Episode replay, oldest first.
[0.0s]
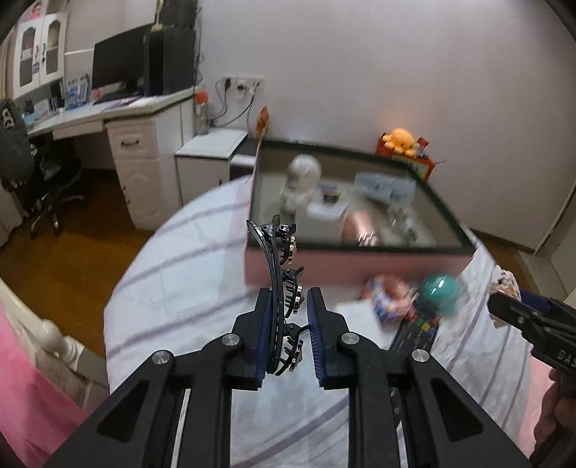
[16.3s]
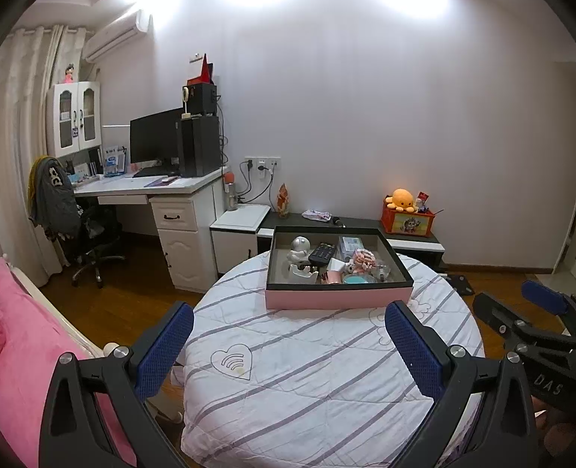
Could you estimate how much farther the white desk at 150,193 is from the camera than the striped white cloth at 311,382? 0.869 m
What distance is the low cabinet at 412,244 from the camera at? 1.273 m
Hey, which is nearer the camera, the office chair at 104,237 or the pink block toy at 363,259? The pink block toy
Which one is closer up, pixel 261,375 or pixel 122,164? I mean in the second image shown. Pixel 261,375
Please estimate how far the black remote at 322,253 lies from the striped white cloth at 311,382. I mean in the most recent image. 0.291 m
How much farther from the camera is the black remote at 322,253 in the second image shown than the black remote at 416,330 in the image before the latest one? 0.318 m
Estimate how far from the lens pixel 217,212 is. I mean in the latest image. 1.461 m
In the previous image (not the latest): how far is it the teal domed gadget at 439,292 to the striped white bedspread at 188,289 0.262 m
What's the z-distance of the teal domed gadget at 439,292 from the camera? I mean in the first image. 0.210 m
